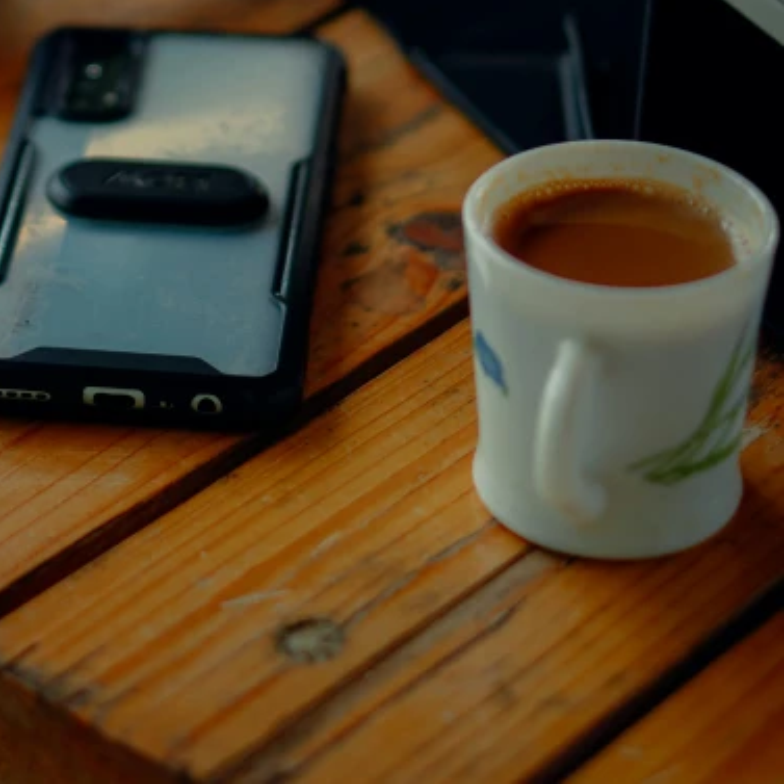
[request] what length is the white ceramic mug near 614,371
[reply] 89 millimeters
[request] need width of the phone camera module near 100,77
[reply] 19 millimeters
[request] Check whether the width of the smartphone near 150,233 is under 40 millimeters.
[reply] no
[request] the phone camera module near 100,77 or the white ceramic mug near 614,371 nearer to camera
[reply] the white ceramic mug
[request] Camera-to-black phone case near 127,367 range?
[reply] 708 millimeters
